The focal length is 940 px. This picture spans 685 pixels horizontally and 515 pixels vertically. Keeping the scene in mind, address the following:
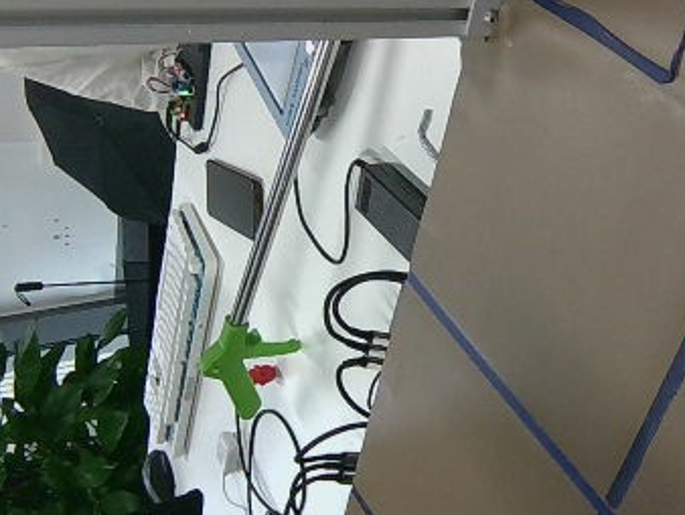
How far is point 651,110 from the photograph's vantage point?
0.48 meters

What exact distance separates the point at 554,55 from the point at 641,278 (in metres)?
0.14

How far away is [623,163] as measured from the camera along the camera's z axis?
1.640 feet

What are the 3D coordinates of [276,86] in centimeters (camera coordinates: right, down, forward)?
(-6.8, -17.7, 98.1)

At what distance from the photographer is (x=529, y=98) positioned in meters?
0.56

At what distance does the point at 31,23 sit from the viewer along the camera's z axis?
44.1 centimetres

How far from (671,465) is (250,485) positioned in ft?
2.82

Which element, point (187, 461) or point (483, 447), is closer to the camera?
point (483, 447)

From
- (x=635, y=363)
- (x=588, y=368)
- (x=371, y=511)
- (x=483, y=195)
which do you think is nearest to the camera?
(x=635, y=363)

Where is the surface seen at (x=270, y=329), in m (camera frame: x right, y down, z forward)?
(-0.087, 0.087, 1.158)

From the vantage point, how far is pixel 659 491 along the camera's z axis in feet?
1.68

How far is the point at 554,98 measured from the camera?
1.775ft

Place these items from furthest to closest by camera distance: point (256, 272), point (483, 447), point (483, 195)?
point (256, 272)
point (483, 447)
point (483, 195)

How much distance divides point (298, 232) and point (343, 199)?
11.5 centimetres

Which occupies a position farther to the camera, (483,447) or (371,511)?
(371,511)

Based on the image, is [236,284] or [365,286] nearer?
[365,286]

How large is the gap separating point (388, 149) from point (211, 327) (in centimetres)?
56.3

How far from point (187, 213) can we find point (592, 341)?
88.8 centimetres

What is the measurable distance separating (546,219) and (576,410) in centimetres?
11.7

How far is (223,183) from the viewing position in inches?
47.35

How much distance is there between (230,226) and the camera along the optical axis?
47.28 inches

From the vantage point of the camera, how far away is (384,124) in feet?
2.81

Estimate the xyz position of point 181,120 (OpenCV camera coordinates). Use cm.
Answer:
(-21.6, -18.5, 128.9)
